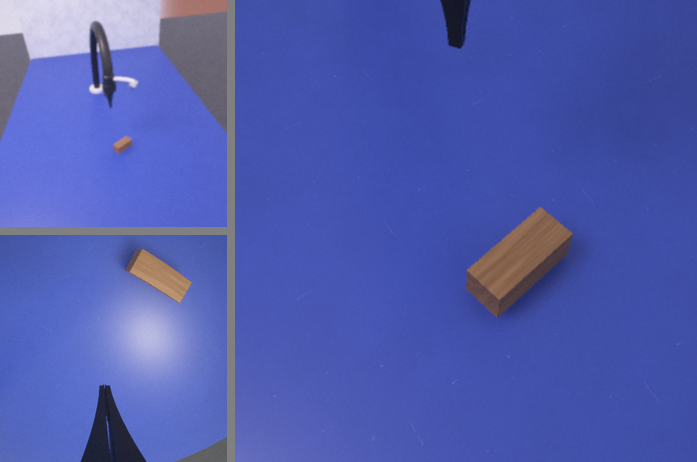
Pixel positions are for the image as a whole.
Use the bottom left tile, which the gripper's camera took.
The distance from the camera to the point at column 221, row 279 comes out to 25.4 centimeters.
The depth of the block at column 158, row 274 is 21.3 centimeters.
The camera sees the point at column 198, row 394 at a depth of 36.7 centimeters.
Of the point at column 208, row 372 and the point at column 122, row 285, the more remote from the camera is the point at column 208, row 372.
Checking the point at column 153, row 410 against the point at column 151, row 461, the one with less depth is the point at column 153, row 410.
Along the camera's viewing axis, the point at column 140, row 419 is 38.2 centimeters out.
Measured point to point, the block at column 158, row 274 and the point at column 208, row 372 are 23.5 centimeters apart.
